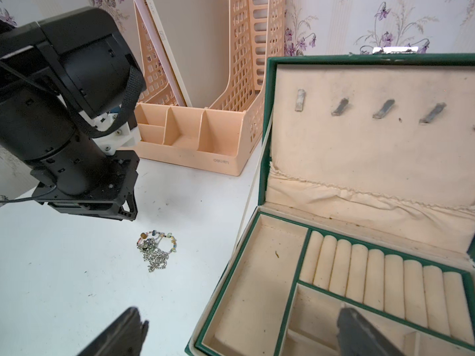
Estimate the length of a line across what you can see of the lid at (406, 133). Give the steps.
Actual size: about 17.3 cm
Edges: (405, 238), (408, 54)
Apparent size = sqrt((408 - 405)^2 + (238 - 54)^2) = 184 px
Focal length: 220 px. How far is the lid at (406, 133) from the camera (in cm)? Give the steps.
Depth = focal length * actual size / apparent size = 220 * 17.3 / 184 = 20.7 cm
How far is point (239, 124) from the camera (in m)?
0.418
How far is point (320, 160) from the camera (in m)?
0.267
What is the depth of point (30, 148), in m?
0.181
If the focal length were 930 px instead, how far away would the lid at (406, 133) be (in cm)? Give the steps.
Depth = focal length * actual size / apparent size = 930 * 17.3 / 184 = 87.4 cm
